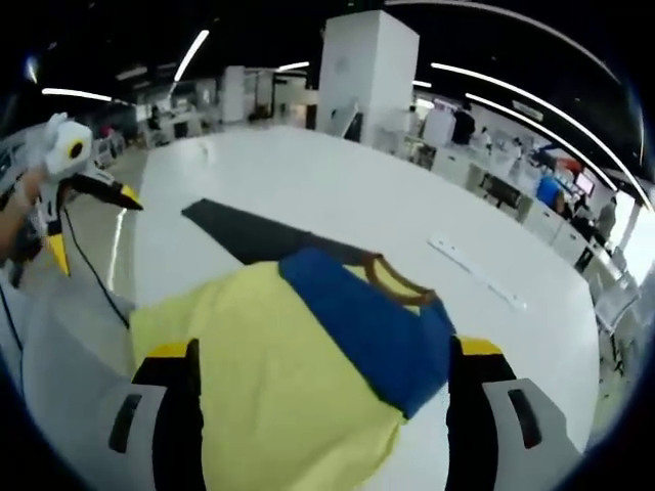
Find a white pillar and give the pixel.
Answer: (366, 61)
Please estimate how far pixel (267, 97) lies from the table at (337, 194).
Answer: 6.217 metres
